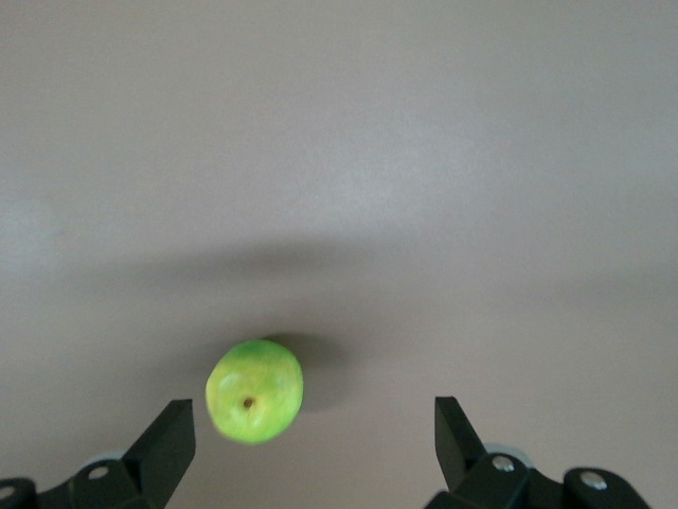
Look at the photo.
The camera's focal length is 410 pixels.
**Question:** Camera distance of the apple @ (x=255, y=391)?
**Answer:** 32.5cm

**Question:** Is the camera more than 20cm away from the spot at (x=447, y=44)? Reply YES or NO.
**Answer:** YES

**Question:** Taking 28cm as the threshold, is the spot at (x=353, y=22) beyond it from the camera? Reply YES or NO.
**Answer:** YES

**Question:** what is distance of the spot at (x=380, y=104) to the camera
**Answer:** 36.4cm

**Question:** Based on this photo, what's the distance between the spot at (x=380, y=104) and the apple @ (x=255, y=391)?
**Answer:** 26.7cm

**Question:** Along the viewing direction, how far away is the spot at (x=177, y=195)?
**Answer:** 36.7cm

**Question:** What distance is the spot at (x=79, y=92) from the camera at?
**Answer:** 35.6cm

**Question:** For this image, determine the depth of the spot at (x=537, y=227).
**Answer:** 38.0cm

